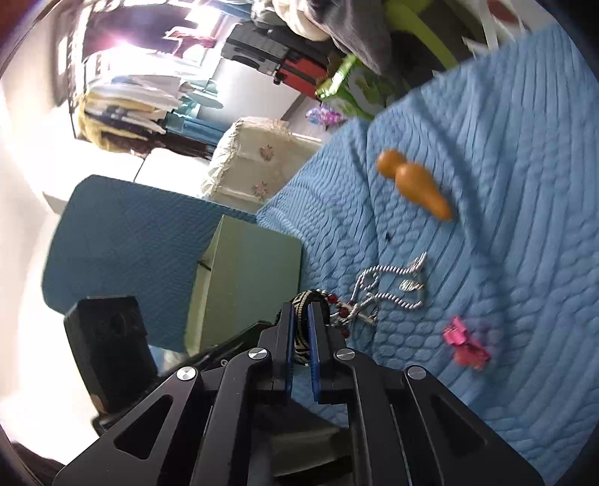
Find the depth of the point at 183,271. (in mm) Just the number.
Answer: 440
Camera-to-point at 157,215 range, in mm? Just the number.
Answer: 441
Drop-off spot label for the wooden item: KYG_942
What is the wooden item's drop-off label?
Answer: KYG_942
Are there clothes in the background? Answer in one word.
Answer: Yes
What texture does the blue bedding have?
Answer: quilted, wavy ridges
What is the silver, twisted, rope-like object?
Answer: a chain necklace
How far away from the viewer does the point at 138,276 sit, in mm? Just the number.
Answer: 394
